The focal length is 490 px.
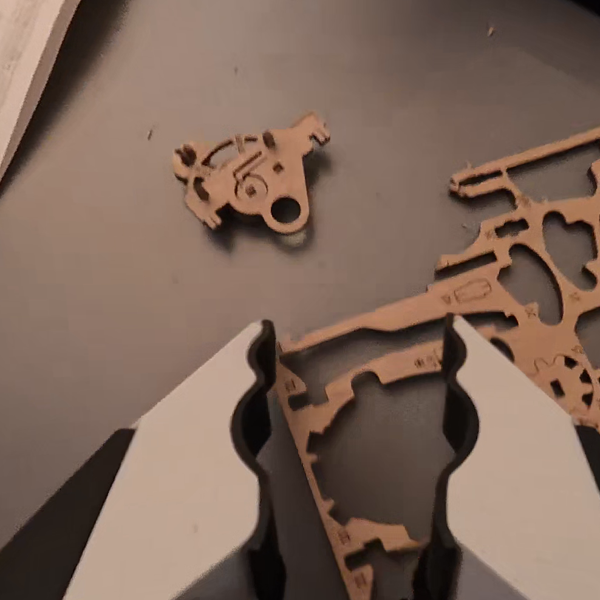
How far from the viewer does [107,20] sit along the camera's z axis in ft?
0.726

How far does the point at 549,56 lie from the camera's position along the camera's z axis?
0.193m

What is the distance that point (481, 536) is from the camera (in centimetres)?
6.4

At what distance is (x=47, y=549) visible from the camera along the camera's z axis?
7.2 cm

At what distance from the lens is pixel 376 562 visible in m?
0.139

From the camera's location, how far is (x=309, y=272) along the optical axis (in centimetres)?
17.5

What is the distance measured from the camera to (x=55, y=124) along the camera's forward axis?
0.681 feet

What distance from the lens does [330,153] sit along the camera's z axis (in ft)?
0.623

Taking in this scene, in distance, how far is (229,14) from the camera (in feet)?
0.709
